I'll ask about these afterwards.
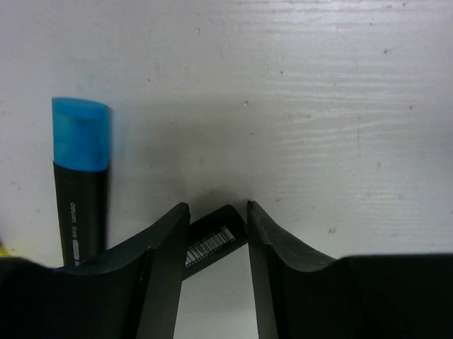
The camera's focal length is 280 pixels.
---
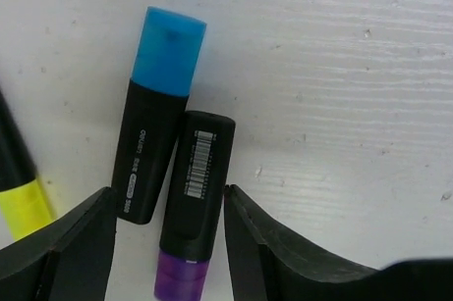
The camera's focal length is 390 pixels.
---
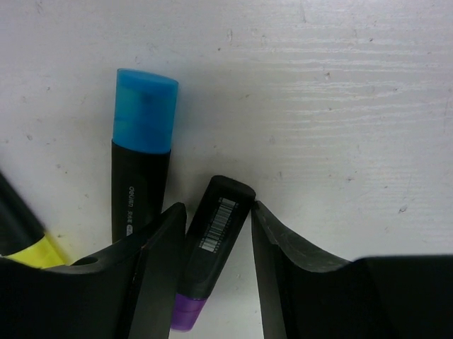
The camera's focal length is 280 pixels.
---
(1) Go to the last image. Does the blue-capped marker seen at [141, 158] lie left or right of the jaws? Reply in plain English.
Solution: My answer: left.
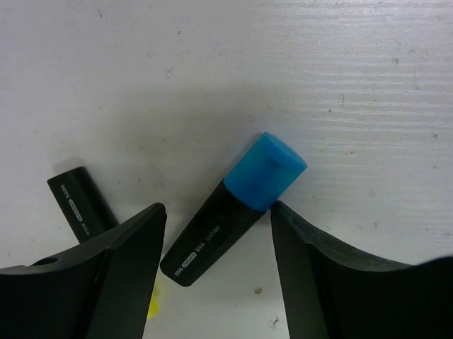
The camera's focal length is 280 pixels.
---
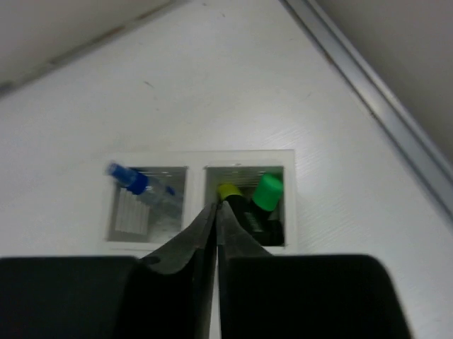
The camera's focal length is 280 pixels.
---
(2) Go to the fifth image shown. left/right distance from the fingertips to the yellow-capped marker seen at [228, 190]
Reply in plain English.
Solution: 0.6cm right or so.
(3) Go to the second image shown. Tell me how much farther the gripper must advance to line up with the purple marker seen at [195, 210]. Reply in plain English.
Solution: That'd be 1.1cm.
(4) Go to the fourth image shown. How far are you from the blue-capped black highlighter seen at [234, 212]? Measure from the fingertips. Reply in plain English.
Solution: 1.5cm away.
